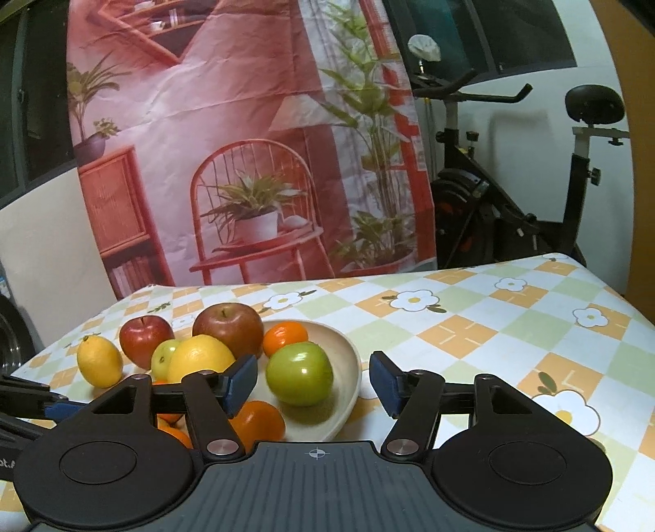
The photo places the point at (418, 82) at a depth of 99 cm.
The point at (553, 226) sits 74 cm from the camera.
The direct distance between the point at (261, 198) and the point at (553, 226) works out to 96 cm.
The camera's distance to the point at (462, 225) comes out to 114 cm.
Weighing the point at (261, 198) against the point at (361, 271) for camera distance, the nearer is the point at (261, 198).
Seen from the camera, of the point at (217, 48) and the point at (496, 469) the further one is the point at (217, 48).
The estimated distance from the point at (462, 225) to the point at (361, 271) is 48 cm.
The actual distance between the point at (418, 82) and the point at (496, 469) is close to 134 cm.
